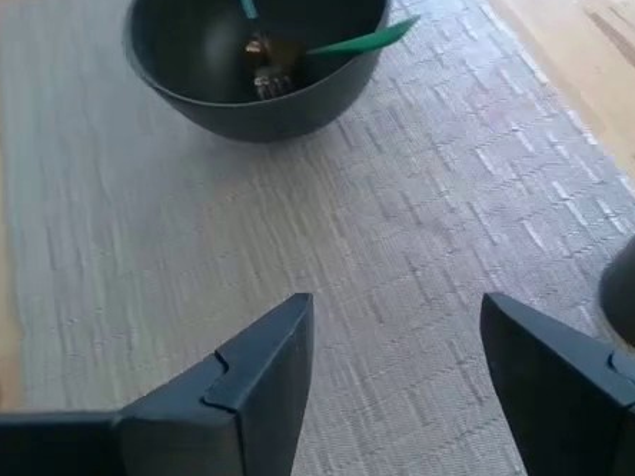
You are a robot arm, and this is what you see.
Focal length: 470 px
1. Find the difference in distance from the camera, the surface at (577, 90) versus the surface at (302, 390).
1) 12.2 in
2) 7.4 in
2
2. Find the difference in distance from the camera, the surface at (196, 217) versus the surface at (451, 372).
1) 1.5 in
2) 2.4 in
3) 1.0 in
2
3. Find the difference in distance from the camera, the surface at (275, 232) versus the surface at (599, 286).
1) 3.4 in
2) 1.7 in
2
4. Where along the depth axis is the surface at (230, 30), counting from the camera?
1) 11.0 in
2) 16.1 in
1
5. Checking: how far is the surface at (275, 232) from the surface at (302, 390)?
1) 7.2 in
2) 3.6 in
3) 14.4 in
1
